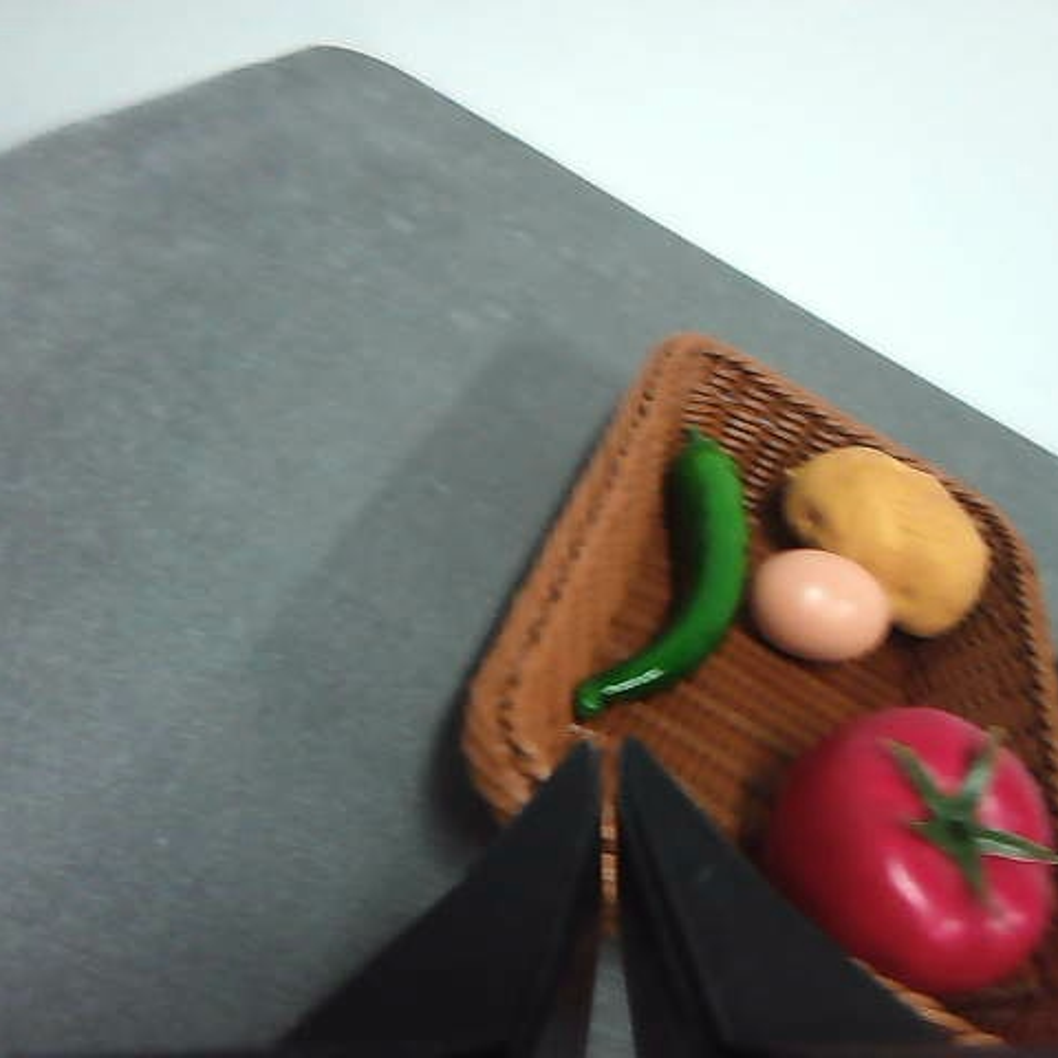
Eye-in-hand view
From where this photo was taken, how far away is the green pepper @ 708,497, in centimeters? Maybe 40.4 centimeters.
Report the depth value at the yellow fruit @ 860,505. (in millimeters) 413 millimeters.
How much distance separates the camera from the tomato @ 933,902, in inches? 10.3 inches.
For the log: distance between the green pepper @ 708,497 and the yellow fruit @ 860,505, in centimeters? I'd say 6.4 centimeters.
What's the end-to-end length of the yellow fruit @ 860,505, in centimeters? I'd say 9.2 centimeters.
